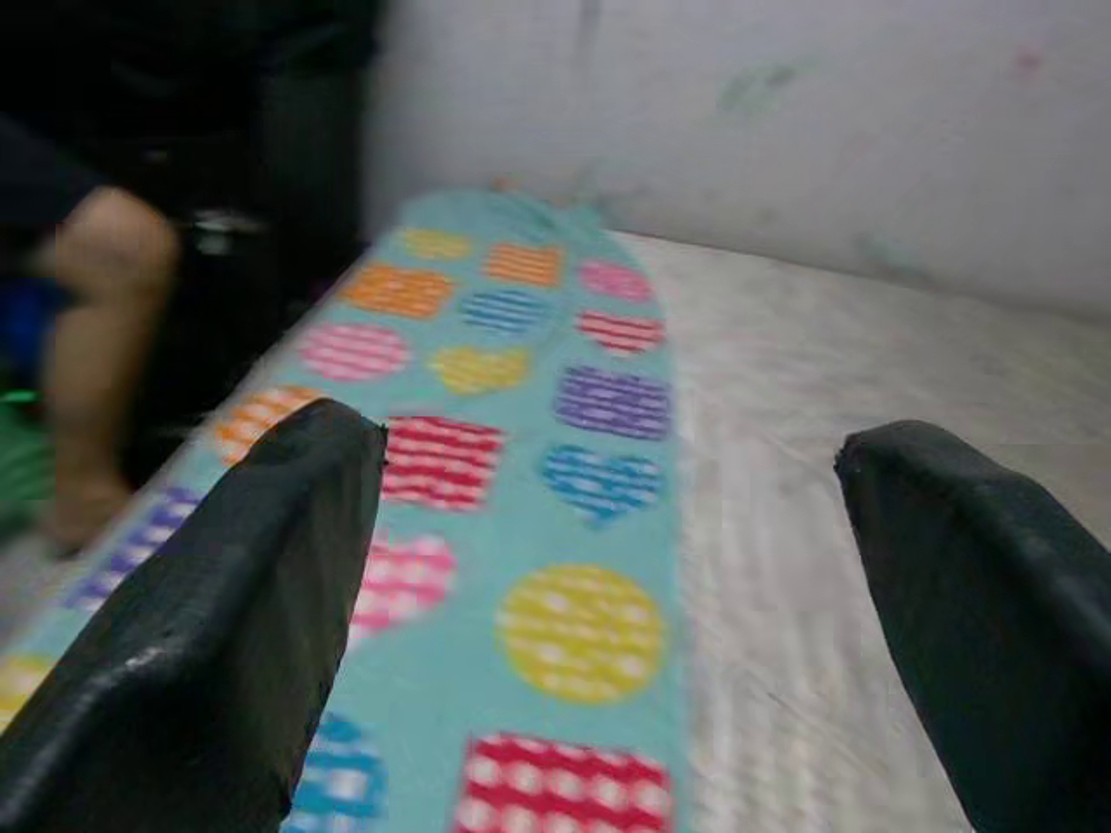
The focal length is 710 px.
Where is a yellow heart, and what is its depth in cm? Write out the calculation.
Location: (473, 372)
Edges: (436, 371), (528, 371)
Size in pixels = 528 - 436 = 92 px
Physical size ≈ 11.0 cm
Depth = focal length × physical size / size in pixels = 710 × 11.0 / 92 = 84.9 cm
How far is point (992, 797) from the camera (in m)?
0.07
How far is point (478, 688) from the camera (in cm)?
50.7
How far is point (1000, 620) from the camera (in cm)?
6.8
